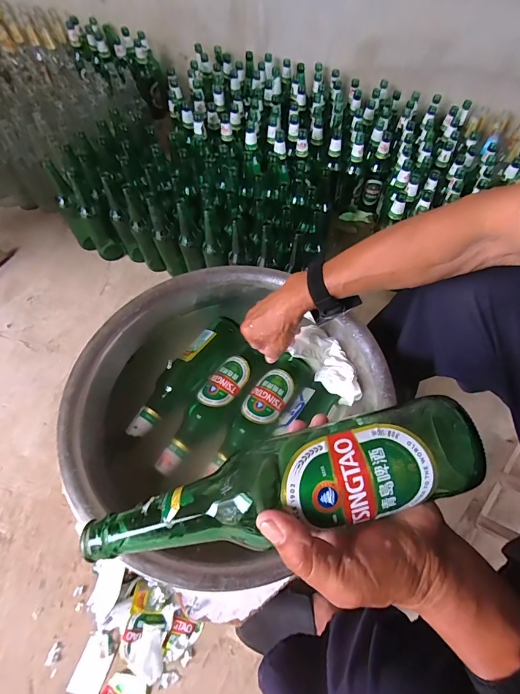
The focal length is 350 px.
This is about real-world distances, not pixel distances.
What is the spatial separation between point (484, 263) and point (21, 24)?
1.990m

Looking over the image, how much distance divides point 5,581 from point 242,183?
99.7 centimetres

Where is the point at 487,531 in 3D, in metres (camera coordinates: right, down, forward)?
(0.442, 0.356, 0.634)

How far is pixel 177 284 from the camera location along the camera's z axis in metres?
0.612

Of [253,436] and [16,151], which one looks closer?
[253,436]

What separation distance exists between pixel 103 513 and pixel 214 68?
1.478m

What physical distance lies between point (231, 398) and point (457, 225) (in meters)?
0.395

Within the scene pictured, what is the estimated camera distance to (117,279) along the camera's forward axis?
3.484 feet

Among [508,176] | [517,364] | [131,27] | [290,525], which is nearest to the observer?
[290,525]

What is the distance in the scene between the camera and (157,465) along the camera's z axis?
532mm

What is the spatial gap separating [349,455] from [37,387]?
0.875m

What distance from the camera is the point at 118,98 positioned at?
4.192 feet

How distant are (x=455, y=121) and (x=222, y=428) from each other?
1.297 m

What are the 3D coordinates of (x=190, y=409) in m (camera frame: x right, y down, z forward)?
(-0.102, 0.097, 0.573)

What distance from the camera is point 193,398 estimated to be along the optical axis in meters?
0.583

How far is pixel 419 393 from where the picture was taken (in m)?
0.862

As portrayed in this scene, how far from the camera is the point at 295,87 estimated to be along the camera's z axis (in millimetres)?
1219

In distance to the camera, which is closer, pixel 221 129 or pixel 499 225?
pixel 499 225

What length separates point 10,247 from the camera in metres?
1.121

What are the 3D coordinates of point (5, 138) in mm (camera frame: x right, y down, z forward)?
(-699, -586, 1072)

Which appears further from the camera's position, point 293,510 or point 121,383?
point 121,383

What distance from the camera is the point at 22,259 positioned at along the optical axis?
1.098 meters

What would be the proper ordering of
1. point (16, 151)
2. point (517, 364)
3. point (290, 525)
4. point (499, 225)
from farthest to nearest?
point (16, 151) > point (517, 364) > point (499, 225) > point (290, 525)
